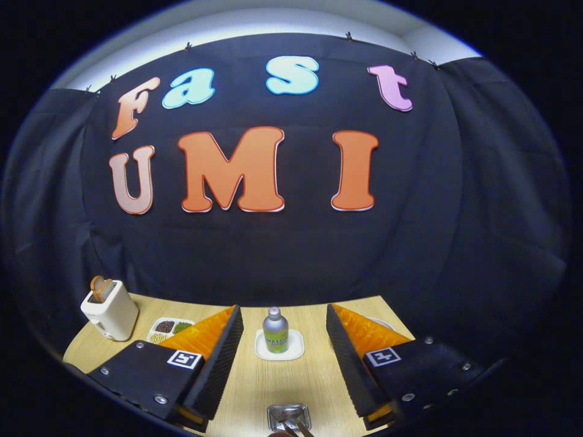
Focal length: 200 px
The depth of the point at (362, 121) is 59.4 cm.
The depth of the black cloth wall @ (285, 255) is 71.8 cm.
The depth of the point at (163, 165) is 61.3 cm.
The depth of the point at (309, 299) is 77.3 cm.
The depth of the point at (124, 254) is 73.6 cm.
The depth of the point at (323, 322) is 55.4 cm.
